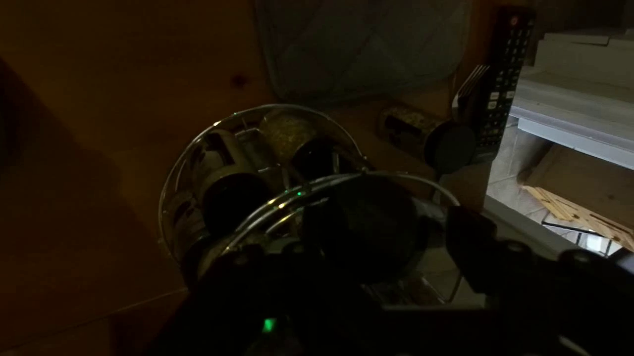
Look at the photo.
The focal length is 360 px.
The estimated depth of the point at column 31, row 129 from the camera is 0.25 metres.
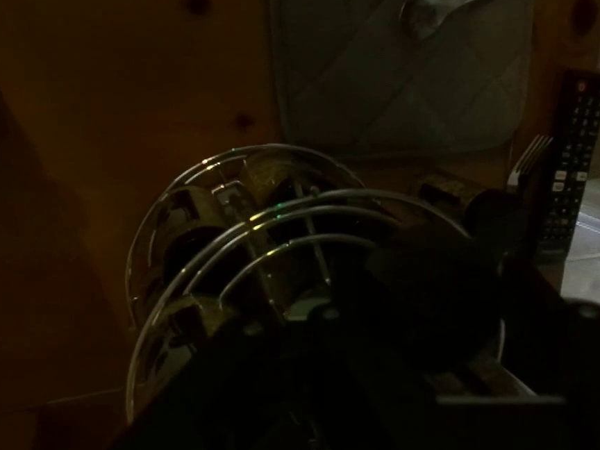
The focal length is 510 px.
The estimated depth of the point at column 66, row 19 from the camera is 0.31 metres.
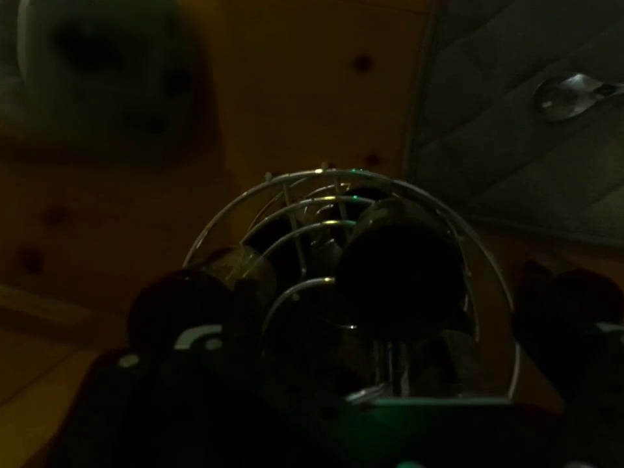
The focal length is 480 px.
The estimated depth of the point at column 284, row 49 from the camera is 0.39 metres.
